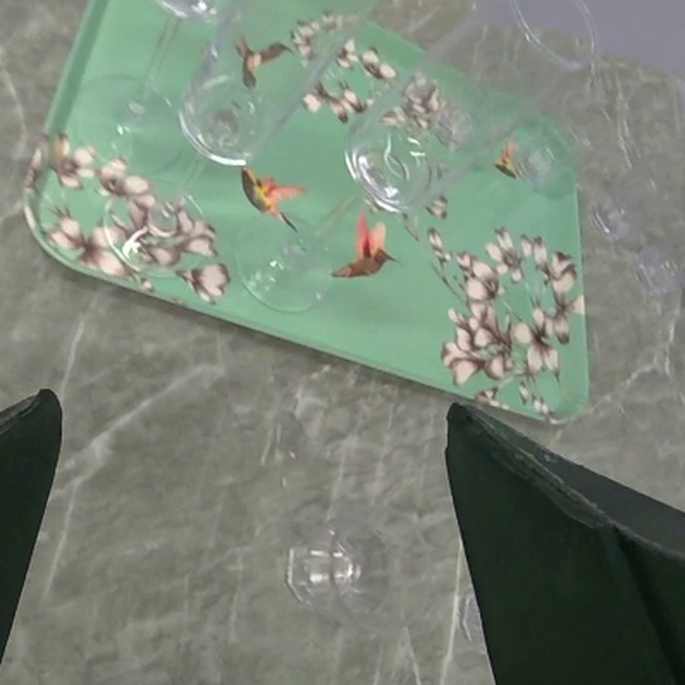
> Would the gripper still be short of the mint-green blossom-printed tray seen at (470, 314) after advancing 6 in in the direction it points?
Yes.
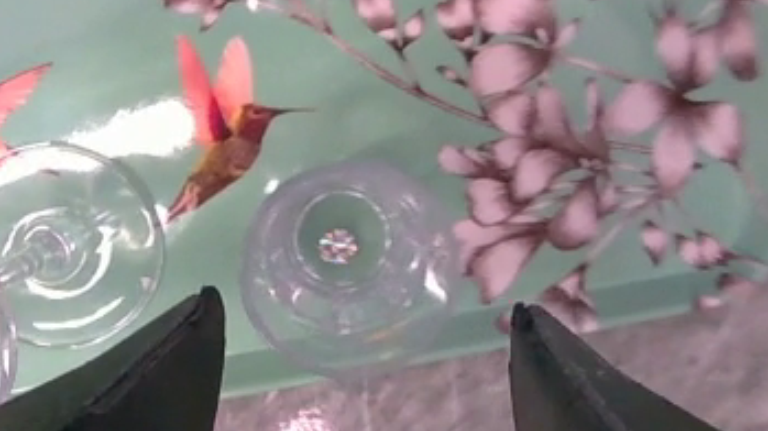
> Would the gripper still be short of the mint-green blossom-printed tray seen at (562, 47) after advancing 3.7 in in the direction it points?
Yes.
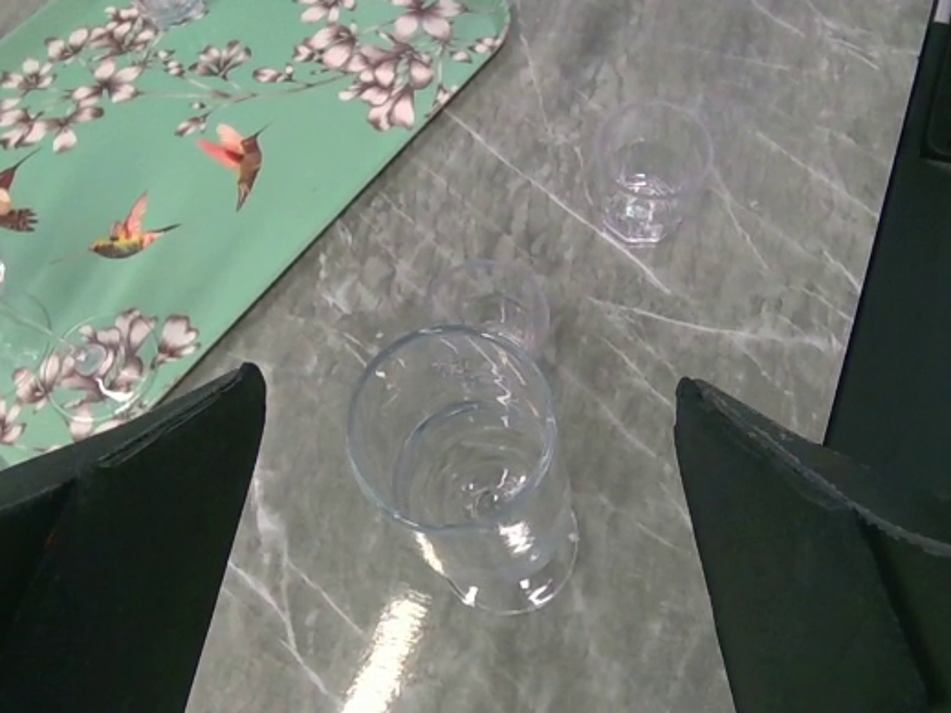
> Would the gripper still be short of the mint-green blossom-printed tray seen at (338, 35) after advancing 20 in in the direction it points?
No.
